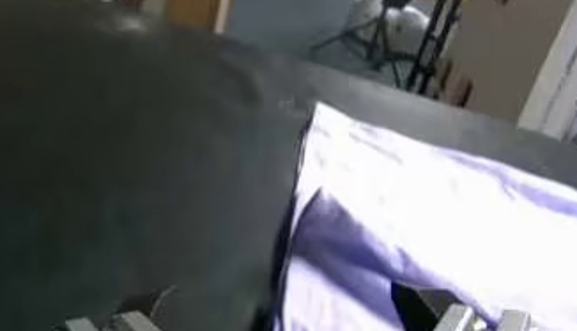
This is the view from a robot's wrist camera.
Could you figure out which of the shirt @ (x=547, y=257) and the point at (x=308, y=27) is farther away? The point at (x=308, y=27).
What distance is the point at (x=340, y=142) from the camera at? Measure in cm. 43.8 cm.
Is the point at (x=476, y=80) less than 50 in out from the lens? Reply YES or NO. NO.
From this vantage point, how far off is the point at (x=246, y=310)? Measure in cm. 26.4 cm.
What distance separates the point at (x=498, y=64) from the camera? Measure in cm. 150.5 cm.
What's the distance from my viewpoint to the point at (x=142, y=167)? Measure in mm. 345 mm.
